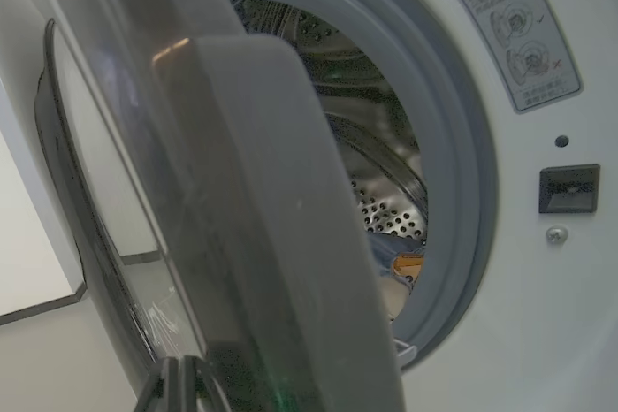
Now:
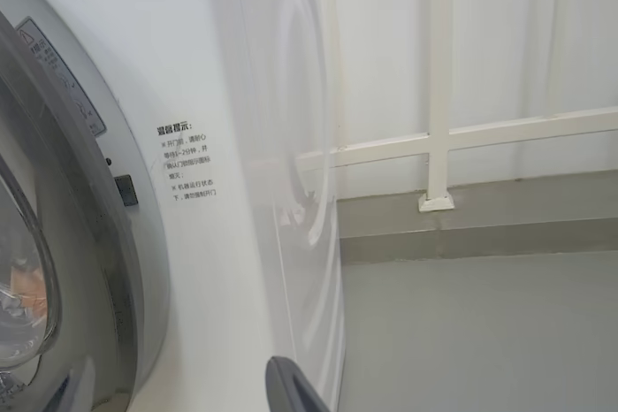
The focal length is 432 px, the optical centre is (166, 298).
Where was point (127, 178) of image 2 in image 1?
[588, 169]
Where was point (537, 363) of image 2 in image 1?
out of view
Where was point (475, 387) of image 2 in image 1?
out of view
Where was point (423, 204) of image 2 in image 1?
out of view
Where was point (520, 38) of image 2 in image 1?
out of view
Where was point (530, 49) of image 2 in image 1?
out of view
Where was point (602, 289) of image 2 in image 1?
out of view
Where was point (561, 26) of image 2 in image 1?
out of view
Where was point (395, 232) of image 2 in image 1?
out of view
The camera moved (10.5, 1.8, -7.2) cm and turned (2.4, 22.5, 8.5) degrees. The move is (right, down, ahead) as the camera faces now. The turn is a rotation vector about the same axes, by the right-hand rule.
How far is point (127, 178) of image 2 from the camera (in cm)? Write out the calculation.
In image 1: (588, 169)
Lens distortion: too large to triangulate
Estimated depth ~ 28.7 cm
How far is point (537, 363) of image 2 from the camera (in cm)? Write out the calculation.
In image 1: out of view, so can't triangulate
Estimated depth ~ 59.6 cm
